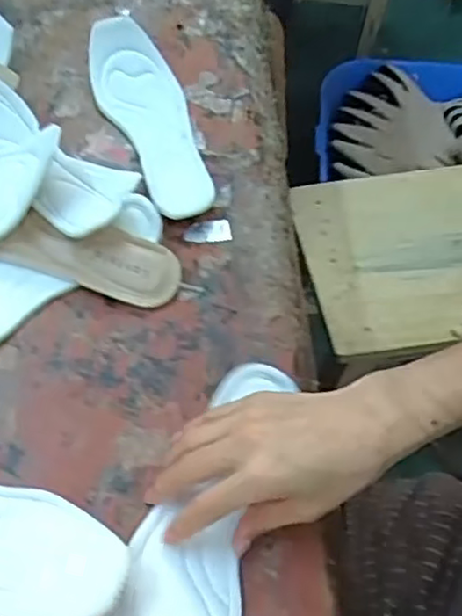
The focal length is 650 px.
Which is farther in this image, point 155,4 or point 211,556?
point 155,4

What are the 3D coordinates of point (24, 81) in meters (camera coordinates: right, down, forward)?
(-0.207, -0.227, 0.627)

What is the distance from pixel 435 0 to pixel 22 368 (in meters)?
1.623

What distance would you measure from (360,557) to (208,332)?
20.4cm

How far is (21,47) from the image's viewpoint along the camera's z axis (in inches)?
25.83

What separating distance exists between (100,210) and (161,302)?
0.292 ft

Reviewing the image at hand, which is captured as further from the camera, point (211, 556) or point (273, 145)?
point (273, 145)

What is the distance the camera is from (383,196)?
2.759ft

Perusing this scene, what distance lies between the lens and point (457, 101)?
1.465 metres

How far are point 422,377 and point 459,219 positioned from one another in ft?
1.610

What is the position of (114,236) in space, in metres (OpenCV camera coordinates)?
(-0.094, -0.057, 0.513)

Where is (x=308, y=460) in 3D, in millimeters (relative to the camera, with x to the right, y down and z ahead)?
(43, 87, 385)

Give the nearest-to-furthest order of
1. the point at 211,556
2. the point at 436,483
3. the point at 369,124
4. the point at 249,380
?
1. the point at 211,556
2. the point at 249,380
3. the point at 436,483
4. the point at 369,124

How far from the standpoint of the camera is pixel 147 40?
0.640 metres

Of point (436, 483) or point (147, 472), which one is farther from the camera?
point (436, 483)

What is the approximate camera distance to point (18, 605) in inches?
15.31

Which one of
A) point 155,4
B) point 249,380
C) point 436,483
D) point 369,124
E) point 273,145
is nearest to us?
point 249,380

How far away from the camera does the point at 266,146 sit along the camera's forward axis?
60.4 centimetres

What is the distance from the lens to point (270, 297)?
52.6 centimetres

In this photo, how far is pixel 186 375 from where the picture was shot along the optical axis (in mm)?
490

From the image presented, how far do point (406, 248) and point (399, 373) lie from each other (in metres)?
0.429

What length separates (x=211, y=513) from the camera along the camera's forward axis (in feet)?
1.279

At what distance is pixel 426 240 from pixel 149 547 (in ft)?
1.798
